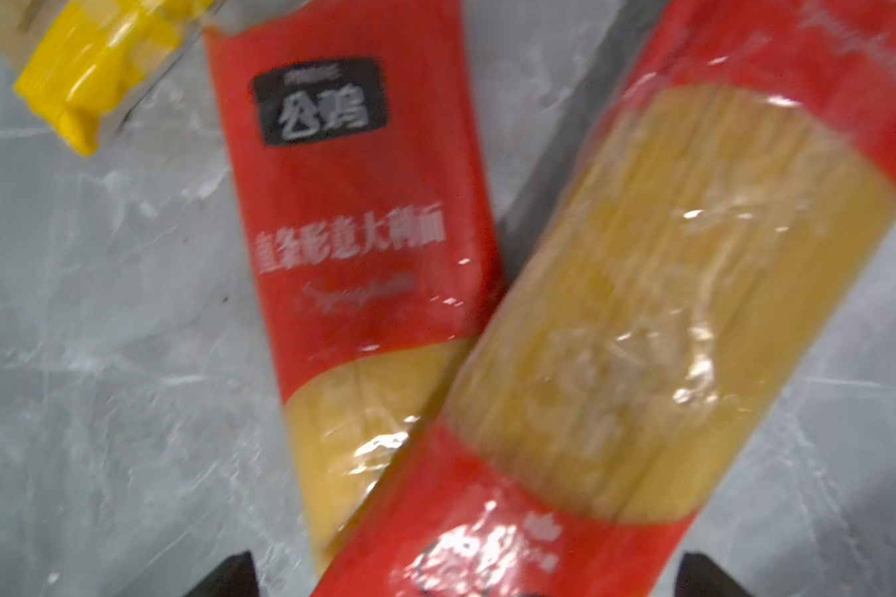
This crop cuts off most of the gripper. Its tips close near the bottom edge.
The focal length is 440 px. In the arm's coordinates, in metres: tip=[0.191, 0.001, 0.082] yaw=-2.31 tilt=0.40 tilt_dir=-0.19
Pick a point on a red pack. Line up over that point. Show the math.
Red pack: pixel (490, 588)
Spot straight below the gripper: (480, 510)
Gap right in the image ≈ 0.003 m
Gap up in the image ≈ -0.021 m
Image right, in the arm's axes = (cos(yaw), sin(yaw)) = (cos(-2.31), sin(-2.31)) = (-0.674, -0.739)
Image up, in the arm's axes = (-sin(yaw), cos(yaw)) = (0.739, -0.674)
Move = gap right × image right + gap up × image up = 0.003 × (-0.674, -0.739) + (-0.021) × (0.739, -0.674) = (-0.018, 0.012) m
New position = tip + move = (0.191, 0.001) + (-0.018, 0.012) = (0.173, 0.013) m
Distance to move = √((-0.018)² + 0.012²) = 0.022 m
Lined up before the move (within 0.02 m)? 0.022 ≥ 0.02, so no
